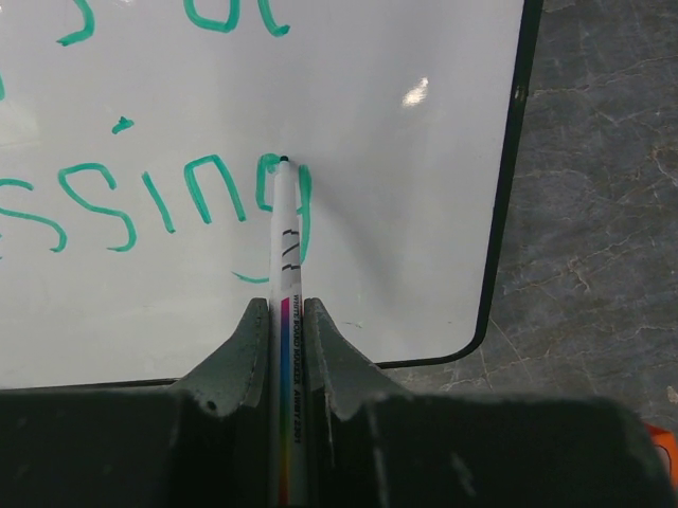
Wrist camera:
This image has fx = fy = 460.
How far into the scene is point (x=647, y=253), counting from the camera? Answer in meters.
0.30 meters

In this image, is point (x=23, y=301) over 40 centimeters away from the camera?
no

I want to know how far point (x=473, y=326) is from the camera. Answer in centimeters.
24 centimeters

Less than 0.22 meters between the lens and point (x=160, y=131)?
yes

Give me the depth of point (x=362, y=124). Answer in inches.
7 inches

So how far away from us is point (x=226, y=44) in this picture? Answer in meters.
0.15 meters

